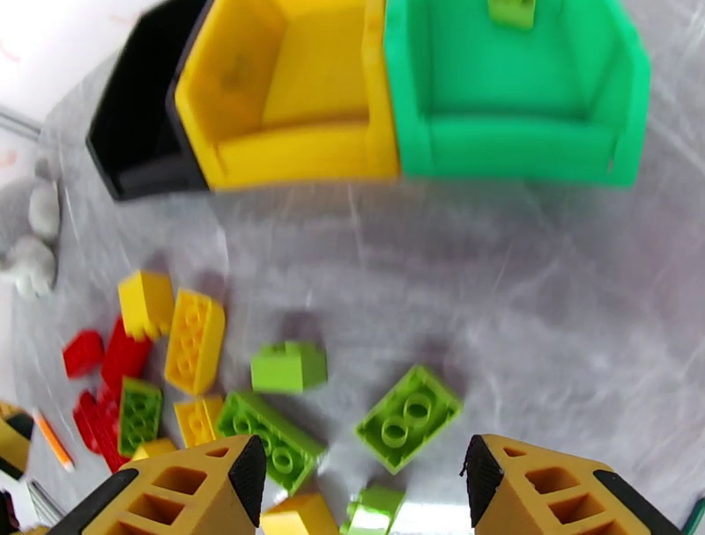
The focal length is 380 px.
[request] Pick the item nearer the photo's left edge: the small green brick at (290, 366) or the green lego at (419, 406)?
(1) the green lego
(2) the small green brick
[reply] 2
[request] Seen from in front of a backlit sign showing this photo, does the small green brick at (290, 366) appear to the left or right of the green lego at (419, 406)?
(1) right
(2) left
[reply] 2
